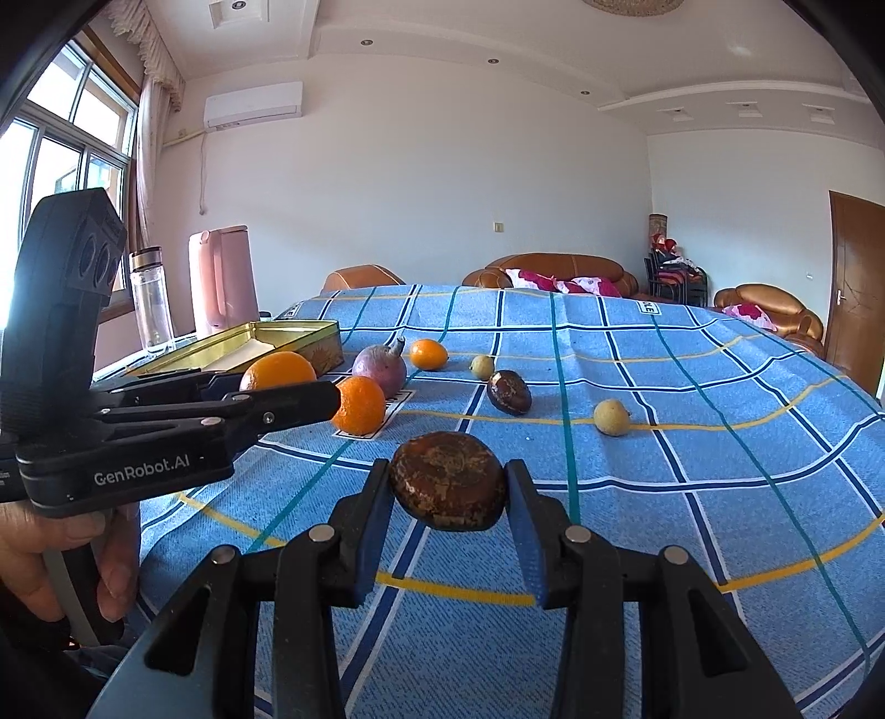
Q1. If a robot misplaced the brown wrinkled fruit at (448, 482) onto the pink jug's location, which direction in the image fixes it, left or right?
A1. right

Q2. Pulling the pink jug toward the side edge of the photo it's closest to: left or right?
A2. left

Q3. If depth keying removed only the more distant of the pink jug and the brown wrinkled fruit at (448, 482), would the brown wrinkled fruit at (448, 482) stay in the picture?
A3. yes

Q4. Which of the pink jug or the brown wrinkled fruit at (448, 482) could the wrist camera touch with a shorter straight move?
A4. the brown wrinkled fruit

